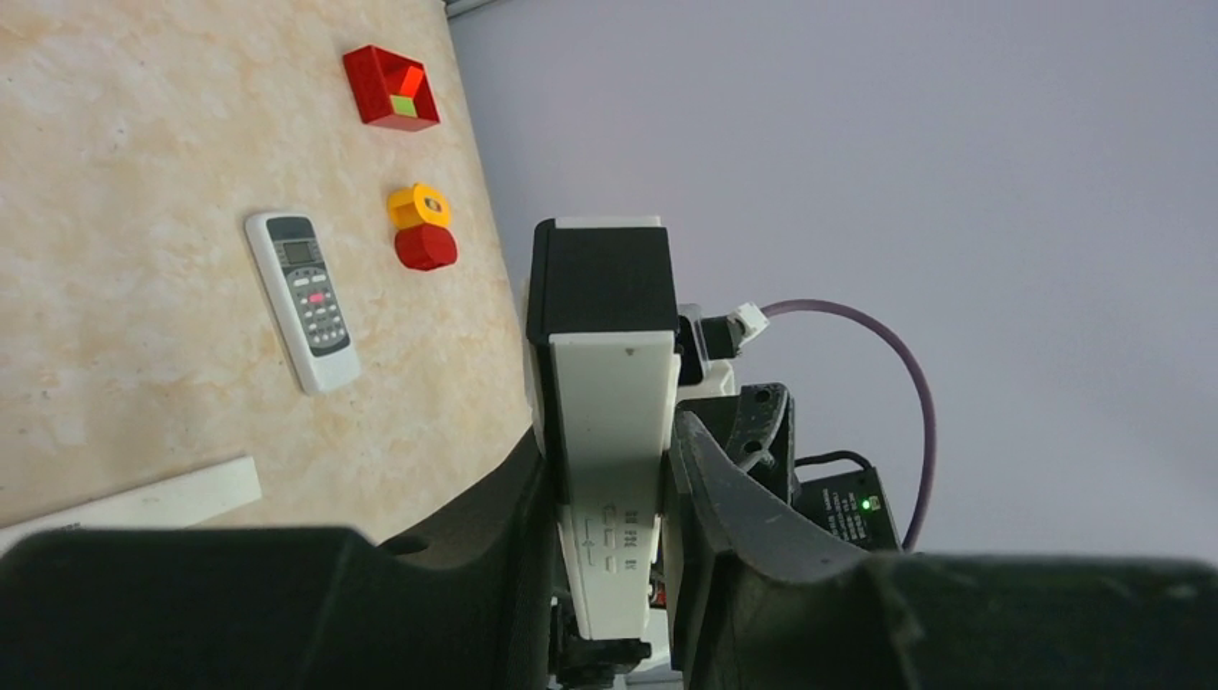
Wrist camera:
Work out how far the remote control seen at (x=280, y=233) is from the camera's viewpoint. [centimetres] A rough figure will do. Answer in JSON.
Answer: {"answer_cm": 44}
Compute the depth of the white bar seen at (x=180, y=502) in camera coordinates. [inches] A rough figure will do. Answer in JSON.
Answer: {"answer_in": 13}
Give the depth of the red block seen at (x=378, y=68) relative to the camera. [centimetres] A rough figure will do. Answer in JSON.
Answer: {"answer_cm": 57}
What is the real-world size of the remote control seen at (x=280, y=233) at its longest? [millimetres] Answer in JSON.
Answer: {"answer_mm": 133}
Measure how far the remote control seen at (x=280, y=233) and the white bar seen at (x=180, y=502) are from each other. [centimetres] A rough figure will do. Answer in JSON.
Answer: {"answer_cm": 19}
